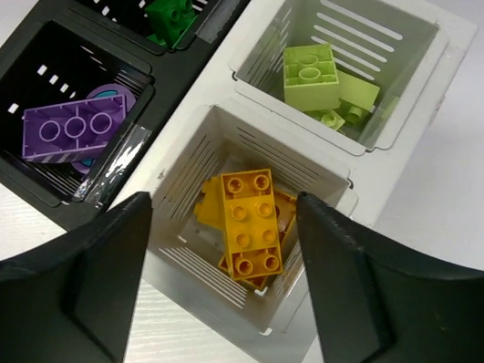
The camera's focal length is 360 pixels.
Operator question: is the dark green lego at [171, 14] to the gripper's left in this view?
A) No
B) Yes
B)

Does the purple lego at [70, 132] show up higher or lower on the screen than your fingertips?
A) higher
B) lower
A)

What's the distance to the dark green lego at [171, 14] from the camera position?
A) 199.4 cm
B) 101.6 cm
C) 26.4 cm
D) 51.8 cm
C)

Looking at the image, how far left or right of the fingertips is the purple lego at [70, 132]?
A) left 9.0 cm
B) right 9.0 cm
A)

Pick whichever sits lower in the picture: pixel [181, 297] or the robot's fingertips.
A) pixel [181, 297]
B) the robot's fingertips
A)

